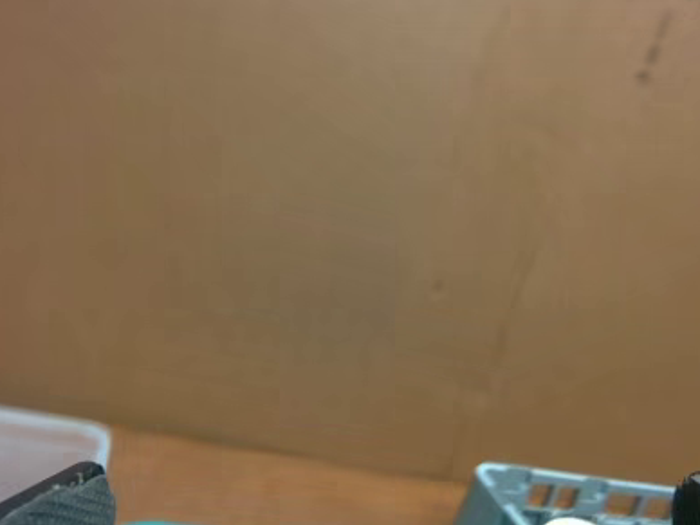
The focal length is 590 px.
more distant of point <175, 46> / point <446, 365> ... Point <446, 365>.
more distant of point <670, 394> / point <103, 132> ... Point <670, 394>.
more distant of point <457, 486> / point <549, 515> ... Point <457, 486>.
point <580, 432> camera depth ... 72.3 centimetres.
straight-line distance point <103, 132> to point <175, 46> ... 10.5 centimetres.
